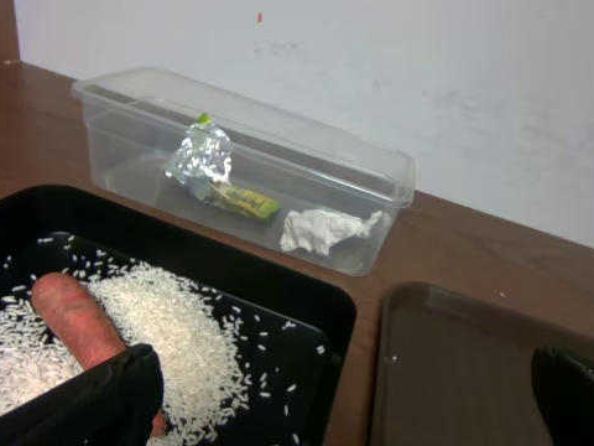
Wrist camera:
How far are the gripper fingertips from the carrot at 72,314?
0.226 meters
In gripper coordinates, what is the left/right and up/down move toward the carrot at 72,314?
left: 0.168 meters, then down: 0.086 meters
